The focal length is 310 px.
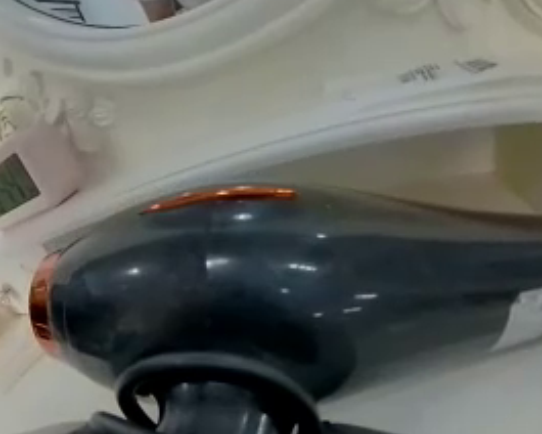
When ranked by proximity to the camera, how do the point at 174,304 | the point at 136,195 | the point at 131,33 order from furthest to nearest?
the point at 131,33
the point at 136,195
the point at 174,304

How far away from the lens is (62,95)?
26.9cm

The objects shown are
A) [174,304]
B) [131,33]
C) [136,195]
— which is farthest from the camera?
[131,33]

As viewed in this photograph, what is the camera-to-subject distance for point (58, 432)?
6.6 cm

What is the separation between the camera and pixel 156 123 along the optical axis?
10.98 inches

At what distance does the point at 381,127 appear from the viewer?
14.6 cm

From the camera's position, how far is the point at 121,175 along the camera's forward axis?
263mm

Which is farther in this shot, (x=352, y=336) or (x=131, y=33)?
(x=131, y=33)

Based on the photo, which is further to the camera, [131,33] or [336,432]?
[131,33]

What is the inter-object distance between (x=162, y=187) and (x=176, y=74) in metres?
0.12

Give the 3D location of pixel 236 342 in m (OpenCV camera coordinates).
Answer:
(-0.010, 0.037, 0.087)

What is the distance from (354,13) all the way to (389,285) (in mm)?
213

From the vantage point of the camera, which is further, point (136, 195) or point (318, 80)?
point (318, 80)

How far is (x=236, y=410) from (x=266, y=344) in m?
0.02

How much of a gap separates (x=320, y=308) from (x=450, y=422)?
0.272 feet

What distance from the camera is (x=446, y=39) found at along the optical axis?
0.22 m

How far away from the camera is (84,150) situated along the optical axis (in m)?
0.29

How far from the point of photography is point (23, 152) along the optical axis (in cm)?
21.2

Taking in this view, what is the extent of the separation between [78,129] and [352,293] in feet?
1.05

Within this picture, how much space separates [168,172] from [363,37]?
179 millimetres

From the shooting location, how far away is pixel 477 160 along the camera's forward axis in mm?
255

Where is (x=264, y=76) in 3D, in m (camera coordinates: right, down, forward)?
(-0.003, -0.115, 0.251)

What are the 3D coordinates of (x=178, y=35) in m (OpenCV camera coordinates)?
(-0.066, -0.144, 0.224)
